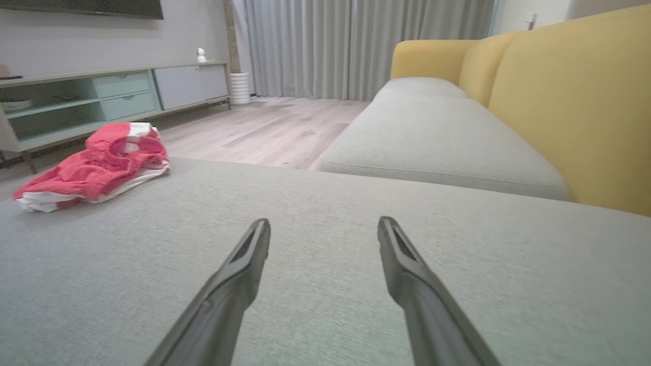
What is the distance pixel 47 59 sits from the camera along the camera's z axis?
1.734 meters

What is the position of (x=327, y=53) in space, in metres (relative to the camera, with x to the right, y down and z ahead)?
(0.026, -1.689, 3.623)

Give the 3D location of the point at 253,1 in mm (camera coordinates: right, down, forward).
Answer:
(-952, -2381, 3637)

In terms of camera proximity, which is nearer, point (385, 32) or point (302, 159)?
point (302, 159)

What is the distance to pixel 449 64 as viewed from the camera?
96.83 inches

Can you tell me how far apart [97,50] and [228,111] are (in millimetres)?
1241

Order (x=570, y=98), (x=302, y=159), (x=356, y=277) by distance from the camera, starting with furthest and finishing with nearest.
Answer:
1. (x=302, y=159)
2. (x=570, y=98)
3. (x=356, y=277)

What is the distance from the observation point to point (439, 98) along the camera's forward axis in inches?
50.82

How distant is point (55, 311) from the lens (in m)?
0.205

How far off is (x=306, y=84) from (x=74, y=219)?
3.814 metres

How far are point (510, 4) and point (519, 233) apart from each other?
2912 millimetres

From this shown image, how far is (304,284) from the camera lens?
8.71 inches

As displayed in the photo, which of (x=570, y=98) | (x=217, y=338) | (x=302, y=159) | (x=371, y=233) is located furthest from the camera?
(x=302, y=159)

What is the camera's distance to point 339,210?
1.069ft

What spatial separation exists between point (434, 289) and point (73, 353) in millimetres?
258

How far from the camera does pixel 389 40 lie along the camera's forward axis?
11.011 ft

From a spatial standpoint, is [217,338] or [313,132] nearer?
[217,338]

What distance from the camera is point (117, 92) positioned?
187.8 centimetres

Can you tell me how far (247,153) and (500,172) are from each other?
1.456 m

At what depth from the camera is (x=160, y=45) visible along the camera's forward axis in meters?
2.562

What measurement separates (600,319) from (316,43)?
393.4 cm

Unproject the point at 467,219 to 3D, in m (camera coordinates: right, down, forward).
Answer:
(0.169, 0.043, 0.317)

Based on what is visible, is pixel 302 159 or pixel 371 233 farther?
pixel 302 159
